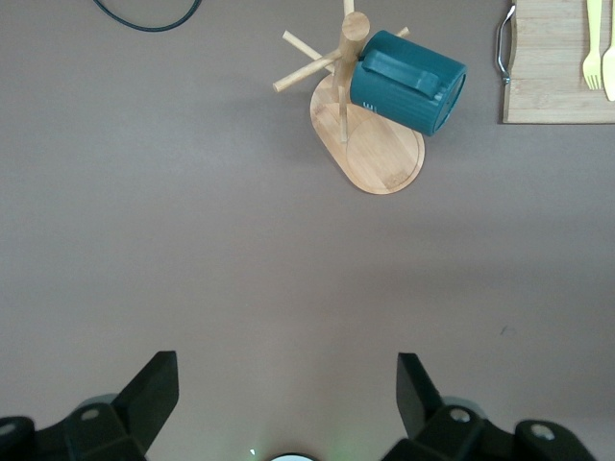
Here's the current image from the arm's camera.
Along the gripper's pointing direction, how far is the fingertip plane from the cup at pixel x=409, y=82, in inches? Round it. 8
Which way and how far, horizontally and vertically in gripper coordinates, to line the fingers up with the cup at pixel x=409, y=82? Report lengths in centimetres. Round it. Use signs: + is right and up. +10, +19
